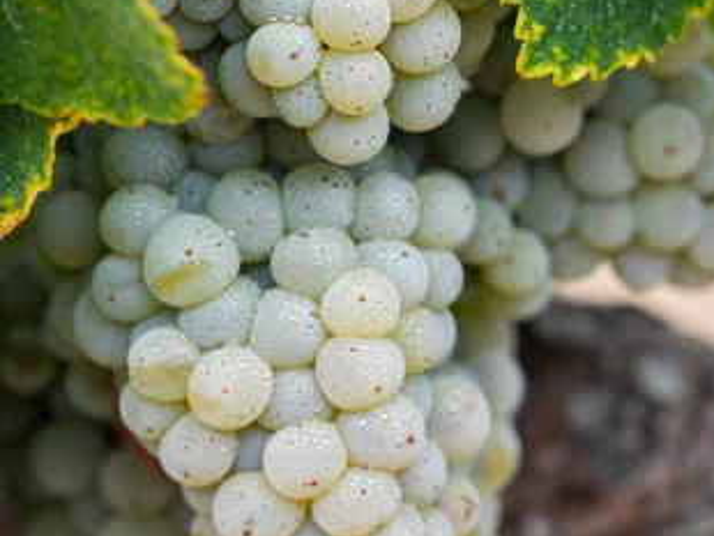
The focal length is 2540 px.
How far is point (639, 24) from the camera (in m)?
0.422
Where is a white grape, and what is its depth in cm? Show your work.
Pixel: (190, 261)
Opposite edges: (146, 277), (233, 242)
Span in the image = √((233 - 146)² + (277 - 242)²) = 94 px
Actual span ≈ 1.5 cm
Distance = focal length × actual span / span in the image = 2540 × 1.5 / 94 = 40.5 cm
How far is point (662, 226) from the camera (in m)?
0.478
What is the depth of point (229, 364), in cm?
40.2
